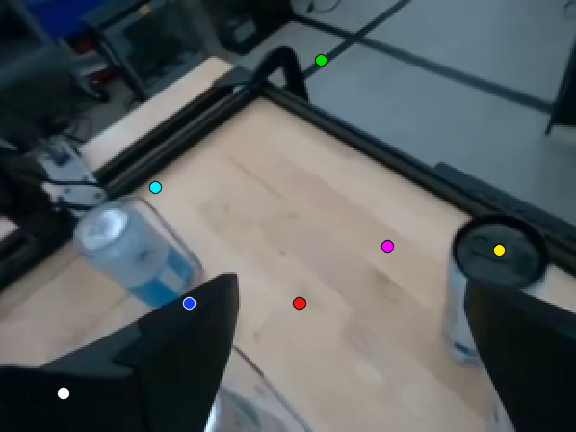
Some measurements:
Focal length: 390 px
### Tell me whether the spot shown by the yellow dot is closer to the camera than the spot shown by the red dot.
yes

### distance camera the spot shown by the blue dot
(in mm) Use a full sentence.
The camera is separated from the spot shown by the blue dot by 85 millimetres.

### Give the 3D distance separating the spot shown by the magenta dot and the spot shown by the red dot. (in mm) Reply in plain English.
Straight-line distance, the spot shown by the magenta dot to the spot shown by the red dot: 112 millimetres.

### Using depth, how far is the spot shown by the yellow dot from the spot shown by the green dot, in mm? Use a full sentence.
distance from the spot shown by the yellow dot to the spot shown by the green dot is roughly 2023 millimetres

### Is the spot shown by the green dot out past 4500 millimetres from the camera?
no

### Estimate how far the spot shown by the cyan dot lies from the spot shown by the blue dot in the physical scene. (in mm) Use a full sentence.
In the real scene, the spot shown by the blue dot and the spot shown by the cyan dot are separated by 525 millimetres, point to point.

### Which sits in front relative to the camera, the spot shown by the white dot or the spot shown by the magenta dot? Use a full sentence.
The spot shown by the white dot and the spot shown by the magenta dot differ in depth, and the closer of them is the spot shown by the white dot.

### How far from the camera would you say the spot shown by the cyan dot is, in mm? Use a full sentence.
The camera sees the spot shown by the cyan dot at a depth of 578 millimetres.

